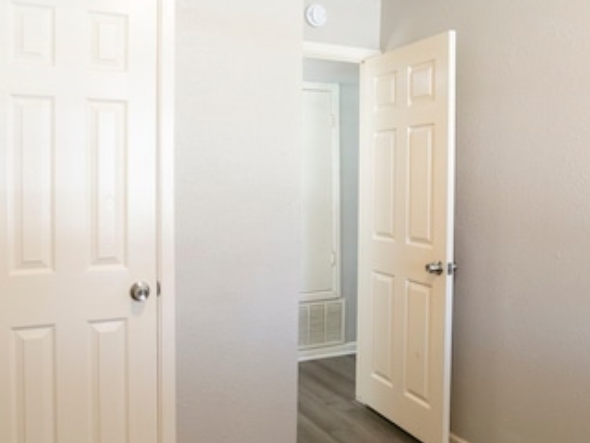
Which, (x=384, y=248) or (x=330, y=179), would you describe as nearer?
(x=384, y=248)

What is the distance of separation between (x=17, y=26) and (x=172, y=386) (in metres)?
1.41

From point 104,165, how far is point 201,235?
452 mm

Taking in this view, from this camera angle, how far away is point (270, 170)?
2.19m

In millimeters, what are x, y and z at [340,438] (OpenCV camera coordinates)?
(239, 1147, 2874)

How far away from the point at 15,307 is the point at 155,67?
3.24 feet

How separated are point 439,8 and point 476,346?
1.75 m

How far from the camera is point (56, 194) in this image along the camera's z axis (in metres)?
1.85

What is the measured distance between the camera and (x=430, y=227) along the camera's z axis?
266 cm

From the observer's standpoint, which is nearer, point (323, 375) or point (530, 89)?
point (530, 89)

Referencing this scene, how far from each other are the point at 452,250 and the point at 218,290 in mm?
1189

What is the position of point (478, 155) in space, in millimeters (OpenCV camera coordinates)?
(900, -325, 2583)

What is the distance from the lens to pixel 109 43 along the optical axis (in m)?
1.89

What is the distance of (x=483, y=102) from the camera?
2.54 metres

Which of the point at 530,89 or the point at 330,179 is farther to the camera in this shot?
the point at 330,179

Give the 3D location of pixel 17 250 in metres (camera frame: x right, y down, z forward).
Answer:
(-0.96, 0.10, 1.82)

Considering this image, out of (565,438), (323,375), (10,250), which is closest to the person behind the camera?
(10,250)

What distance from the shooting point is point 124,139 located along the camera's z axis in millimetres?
1932

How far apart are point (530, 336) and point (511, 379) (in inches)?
9.2

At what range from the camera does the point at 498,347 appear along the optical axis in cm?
252

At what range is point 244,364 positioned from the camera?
7.20 ft

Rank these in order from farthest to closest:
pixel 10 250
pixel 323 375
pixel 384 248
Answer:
1. pixel 323 375
2. pixel 384 248
3. pixel 10 250

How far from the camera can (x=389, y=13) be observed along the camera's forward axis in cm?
309
